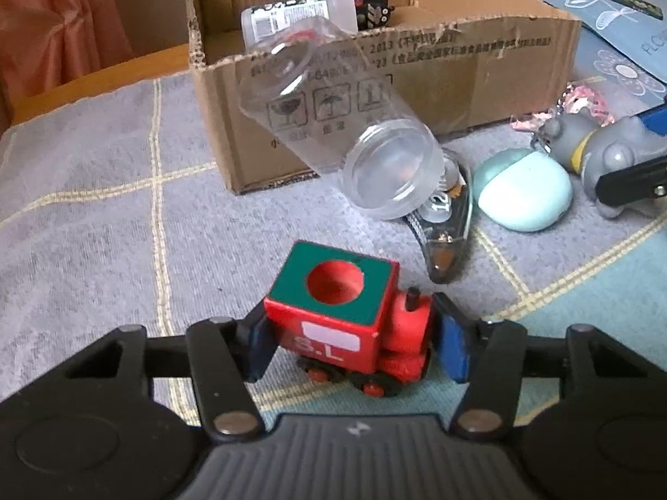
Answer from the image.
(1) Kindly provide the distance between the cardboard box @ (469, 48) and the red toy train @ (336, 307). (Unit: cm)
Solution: 16.9 cm
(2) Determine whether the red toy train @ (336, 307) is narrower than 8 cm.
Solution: Yes
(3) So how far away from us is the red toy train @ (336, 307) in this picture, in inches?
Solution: 4.5 in
